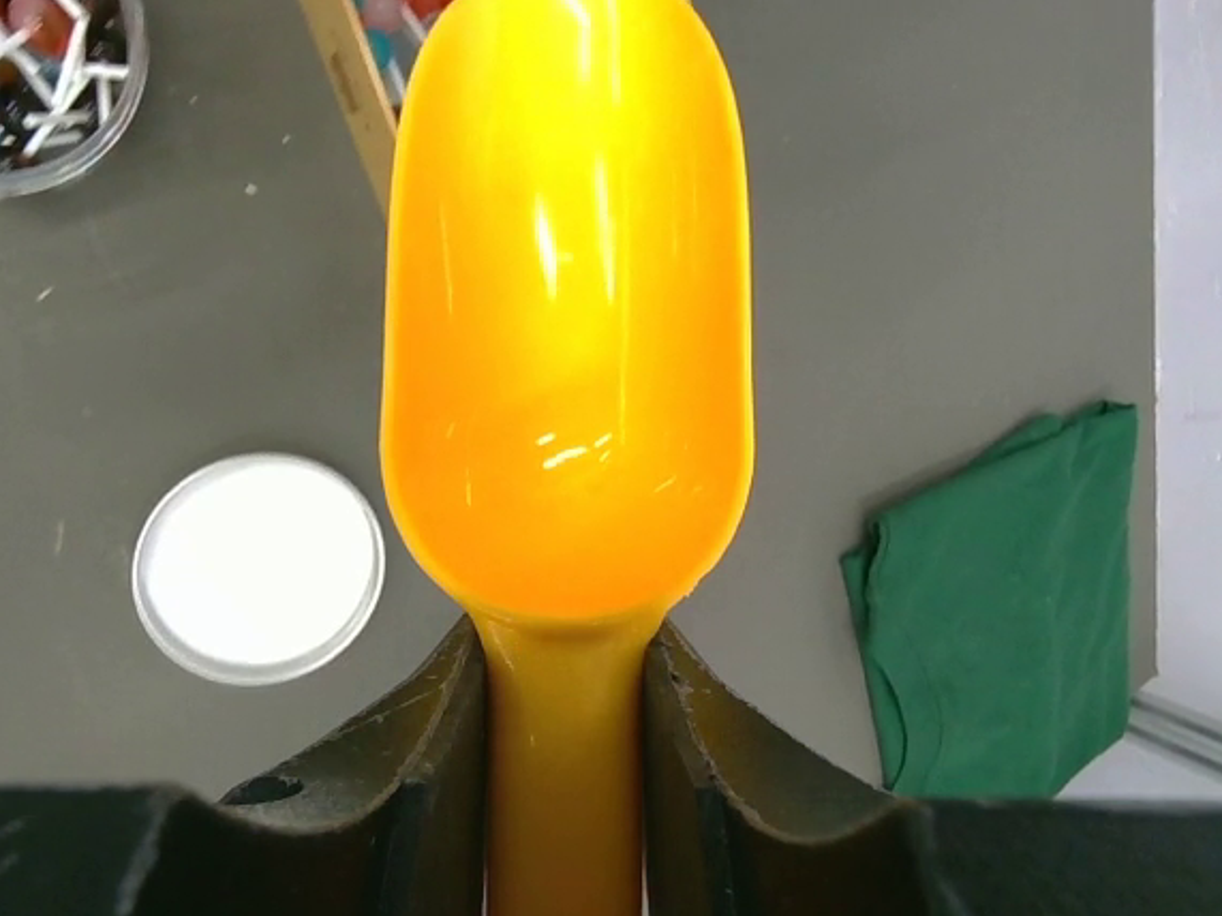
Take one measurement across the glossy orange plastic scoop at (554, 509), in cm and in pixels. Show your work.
Physical size ≈ 4.7 cm
Edges: (392, 509), (741, 509)
Size in the image = 741 - 392 = 349 px
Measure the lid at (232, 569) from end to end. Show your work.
Physical size ≈ 8.6 cm
Edges: (133, 569), (382, 569)
Size in the image = 382 - 133 = 249 px
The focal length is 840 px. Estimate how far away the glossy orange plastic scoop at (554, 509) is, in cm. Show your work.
Depth = focal length · physical size / size in the image = 840 · 4.7 / 349 = 11.3 cm
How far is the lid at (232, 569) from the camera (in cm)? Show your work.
Depth = focal length · physical size / size in the image = 840 · 8.6 / 249 = 29.0 cm
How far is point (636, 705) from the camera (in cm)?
11.9
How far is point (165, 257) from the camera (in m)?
0.27
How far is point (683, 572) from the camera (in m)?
0.11
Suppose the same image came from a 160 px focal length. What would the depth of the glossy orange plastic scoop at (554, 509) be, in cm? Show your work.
Depth = focal length · physical size / size in the image = 160 · 4.7 / 349 = 2.2 cm
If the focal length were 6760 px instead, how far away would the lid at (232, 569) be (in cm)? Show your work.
Depth = focal length · physical size / size in the image = 6760 · 8.6 / 249 = 233.5 cm
